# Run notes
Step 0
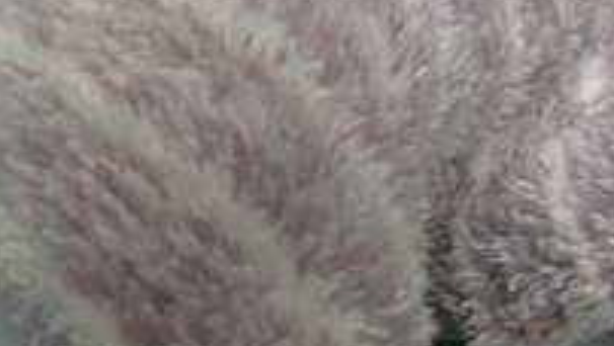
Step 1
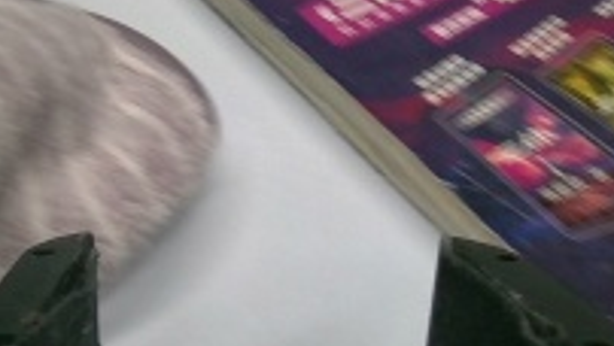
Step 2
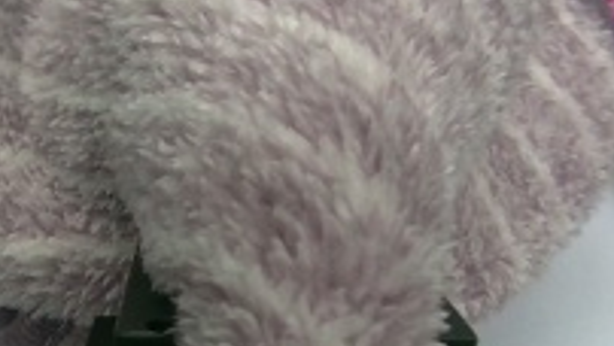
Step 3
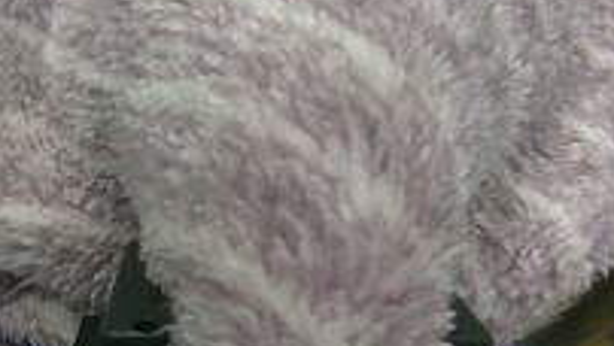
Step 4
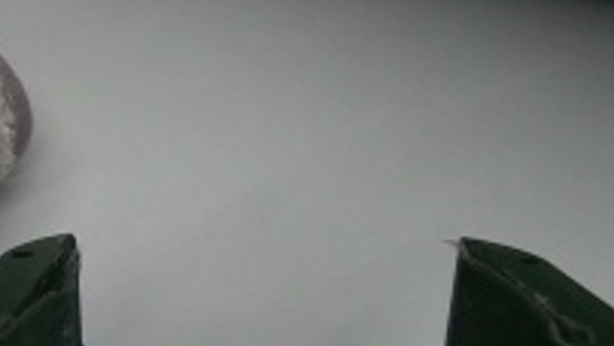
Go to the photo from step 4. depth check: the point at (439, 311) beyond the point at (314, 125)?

No

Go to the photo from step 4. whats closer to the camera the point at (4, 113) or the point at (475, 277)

point at (475, 277)

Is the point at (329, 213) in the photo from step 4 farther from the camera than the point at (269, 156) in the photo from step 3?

Yes

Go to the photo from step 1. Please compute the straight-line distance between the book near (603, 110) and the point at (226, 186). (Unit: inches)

5.2

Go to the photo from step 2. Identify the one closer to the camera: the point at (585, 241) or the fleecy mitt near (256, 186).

fleecy mitt near (256, 186)

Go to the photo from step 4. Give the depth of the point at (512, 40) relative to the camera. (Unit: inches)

9.4

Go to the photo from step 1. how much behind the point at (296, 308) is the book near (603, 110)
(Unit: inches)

2.5

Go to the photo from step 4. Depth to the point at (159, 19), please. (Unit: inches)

8.6

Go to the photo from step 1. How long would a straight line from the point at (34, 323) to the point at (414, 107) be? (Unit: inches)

7.0

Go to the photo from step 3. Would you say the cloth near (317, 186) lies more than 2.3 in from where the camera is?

Yes

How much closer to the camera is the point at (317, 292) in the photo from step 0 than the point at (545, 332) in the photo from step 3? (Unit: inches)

1.7

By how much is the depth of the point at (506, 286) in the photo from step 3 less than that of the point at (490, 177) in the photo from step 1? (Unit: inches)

4.3

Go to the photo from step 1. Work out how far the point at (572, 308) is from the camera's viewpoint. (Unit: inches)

3.3

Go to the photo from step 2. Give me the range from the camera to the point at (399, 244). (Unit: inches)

2.8

